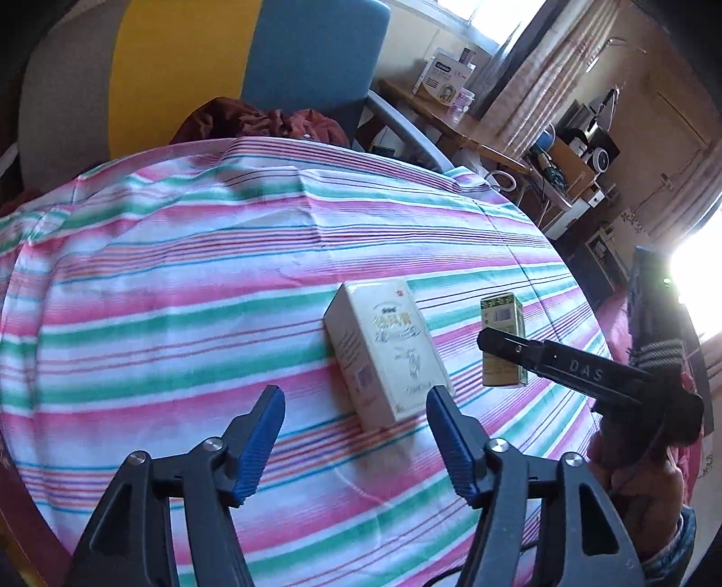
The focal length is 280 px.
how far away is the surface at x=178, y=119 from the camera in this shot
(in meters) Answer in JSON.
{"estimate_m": 0.473}
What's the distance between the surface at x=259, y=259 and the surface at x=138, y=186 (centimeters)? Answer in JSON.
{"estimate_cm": 17.1}
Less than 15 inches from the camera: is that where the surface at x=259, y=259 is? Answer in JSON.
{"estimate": true}
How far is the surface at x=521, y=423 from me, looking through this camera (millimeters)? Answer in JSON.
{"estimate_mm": 237}
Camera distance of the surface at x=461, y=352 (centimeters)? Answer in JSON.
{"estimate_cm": 25.8}
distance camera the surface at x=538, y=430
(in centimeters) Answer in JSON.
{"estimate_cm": 23.9}
